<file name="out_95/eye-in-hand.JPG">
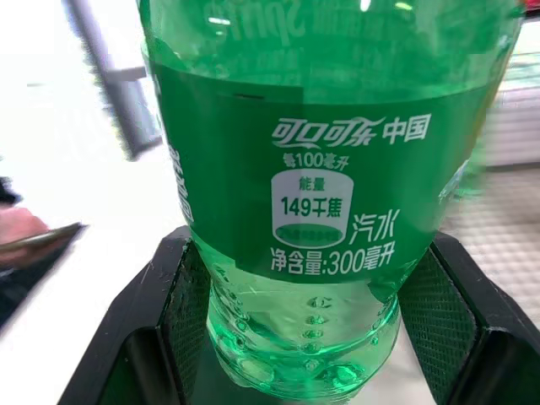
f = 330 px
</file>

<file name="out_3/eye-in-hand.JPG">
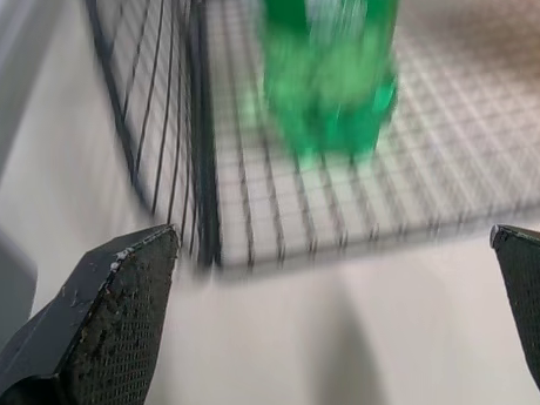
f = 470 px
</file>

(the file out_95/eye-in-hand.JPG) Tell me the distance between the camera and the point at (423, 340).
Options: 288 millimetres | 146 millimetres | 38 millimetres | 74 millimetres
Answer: 74 millimetres
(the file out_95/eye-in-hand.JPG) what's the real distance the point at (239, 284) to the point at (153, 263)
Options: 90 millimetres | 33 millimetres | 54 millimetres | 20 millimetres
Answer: 20 millimetres
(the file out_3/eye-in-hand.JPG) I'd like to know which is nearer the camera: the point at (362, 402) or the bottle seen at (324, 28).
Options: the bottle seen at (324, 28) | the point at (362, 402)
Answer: the point at (362, 402)
